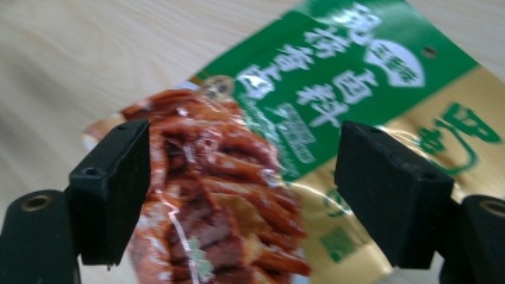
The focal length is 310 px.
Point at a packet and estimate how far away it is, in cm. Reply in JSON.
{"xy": [353, 60], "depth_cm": 19.0}
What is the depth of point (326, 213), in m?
0.16
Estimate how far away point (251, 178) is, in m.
0.17
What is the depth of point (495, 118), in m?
0.16
